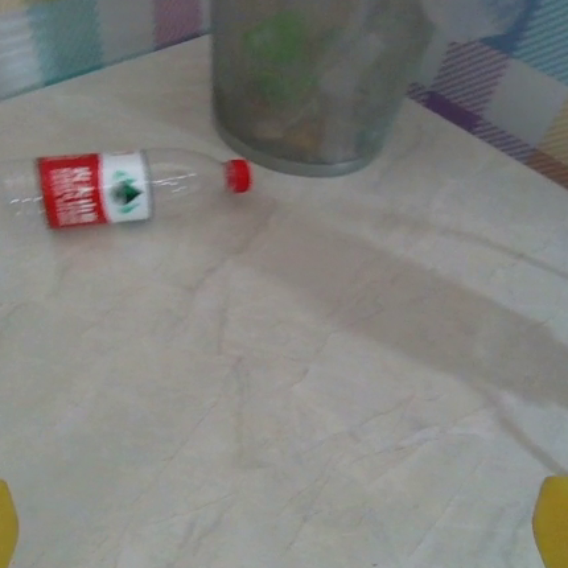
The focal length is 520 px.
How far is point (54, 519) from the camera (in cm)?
32.5
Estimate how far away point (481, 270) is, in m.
0.53
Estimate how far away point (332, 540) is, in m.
0.34
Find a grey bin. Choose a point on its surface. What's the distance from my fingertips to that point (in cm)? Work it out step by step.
Where the fingertips would meet: at (274, 505), depth ~ 9.3 cm
Grey bin: at (311, 82), depth ~ 49.0 cm
Forward = object depth - fingertip depth = 49.0 - 9.3 = 39.7 cm
Right of the fingertips ~ 3.8 cm
Down from the fingertips ~ -25.0 cm
Distance = sqrt(forward**2 + right**2 + down**2) = sqrt(39.7**2 + 3.8**2 + (-25.0)**2) = 47.1 cm
